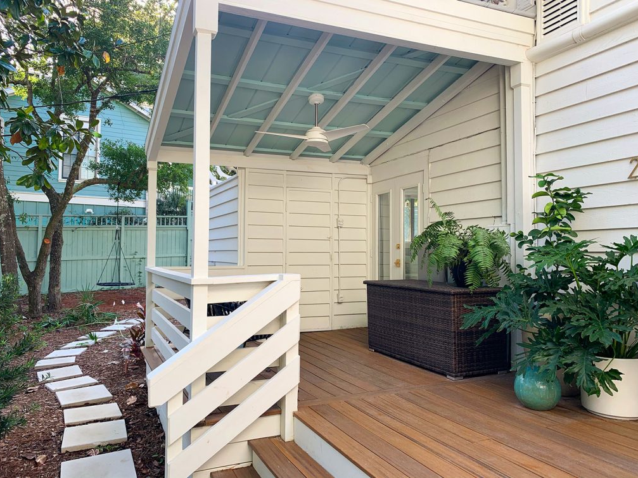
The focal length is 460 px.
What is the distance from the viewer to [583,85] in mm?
3150

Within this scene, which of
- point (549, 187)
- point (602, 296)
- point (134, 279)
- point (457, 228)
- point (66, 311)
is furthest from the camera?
point (134, 279)

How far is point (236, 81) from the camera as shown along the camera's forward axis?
154 inches

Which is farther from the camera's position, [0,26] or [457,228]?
[0,26]

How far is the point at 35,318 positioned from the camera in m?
7.26

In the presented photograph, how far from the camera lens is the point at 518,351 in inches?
141

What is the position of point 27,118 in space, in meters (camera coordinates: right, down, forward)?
(-1.72, -0.71, 2.73)

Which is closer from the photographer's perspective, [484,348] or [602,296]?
[602,296]

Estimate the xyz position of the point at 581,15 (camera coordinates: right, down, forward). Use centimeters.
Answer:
(177, -151, 313)

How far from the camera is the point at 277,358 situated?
2.66m

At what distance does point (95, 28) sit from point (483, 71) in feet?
23.9

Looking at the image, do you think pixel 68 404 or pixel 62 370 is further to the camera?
pixel 62 370

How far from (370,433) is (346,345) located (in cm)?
241

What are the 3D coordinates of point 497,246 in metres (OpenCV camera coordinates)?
(1.31, 0.06, 3.42)

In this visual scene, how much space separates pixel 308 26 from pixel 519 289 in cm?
215

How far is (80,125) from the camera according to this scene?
2997 millimetres

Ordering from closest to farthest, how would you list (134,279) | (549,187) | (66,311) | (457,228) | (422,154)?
(549,187) → (457,228) → (422,154) → (66,311) → (134,279)

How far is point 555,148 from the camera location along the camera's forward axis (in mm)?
3347

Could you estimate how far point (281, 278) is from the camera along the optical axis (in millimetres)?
2746

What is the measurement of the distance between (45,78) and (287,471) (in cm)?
909

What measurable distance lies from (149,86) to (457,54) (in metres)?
7.94

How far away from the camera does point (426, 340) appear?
3.67 m

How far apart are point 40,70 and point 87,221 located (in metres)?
3.31
